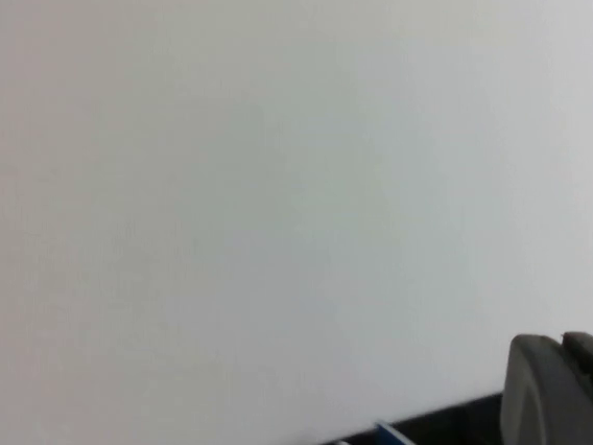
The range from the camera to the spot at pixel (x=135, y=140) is 44.5 cm.
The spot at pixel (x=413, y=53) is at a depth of 49.2 cm.
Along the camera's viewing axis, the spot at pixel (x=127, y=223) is 44.5 cm out.
